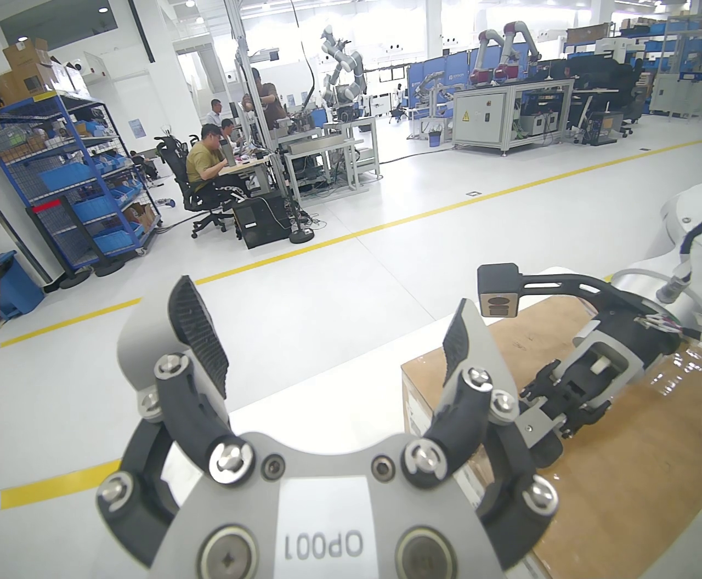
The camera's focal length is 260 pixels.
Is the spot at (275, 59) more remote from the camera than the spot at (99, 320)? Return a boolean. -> true
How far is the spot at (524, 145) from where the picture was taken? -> 3.88 m
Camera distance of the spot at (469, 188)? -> 2.88 m
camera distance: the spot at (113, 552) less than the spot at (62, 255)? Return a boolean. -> true
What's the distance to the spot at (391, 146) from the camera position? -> 5.68 m
